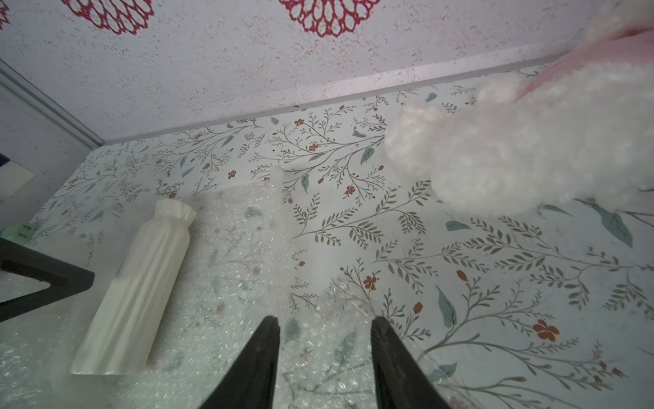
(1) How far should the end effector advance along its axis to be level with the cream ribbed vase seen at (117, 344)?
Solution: 9.0 centimeters
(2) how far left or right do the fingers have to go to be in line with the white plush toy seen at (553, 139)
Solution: 12.9 centimeters to the right
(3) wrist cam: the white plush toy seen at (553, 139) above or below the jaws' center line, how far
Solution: 5.9 centimeters up
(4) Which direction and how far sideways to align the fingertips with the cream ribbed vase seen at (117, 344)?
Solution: 22.3 centimeters to the left
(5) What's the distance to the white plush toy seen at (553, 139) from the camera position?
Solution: 12.9 centimeters
